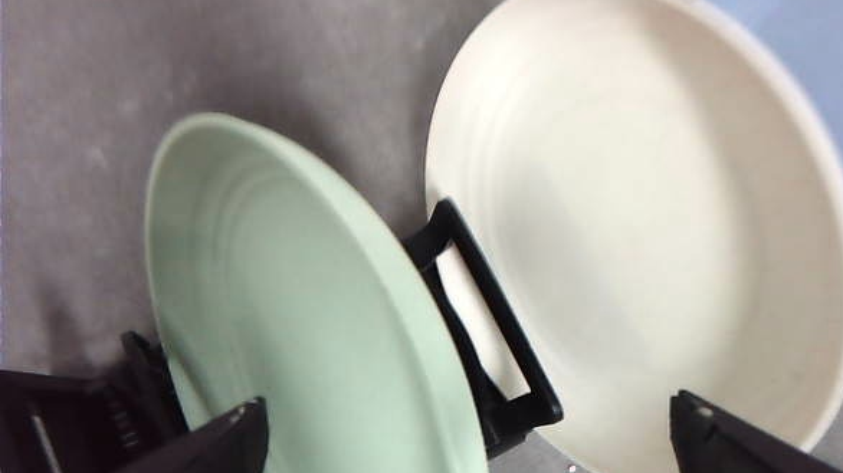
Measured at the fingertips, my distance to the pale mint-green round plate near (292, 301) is 13cm.
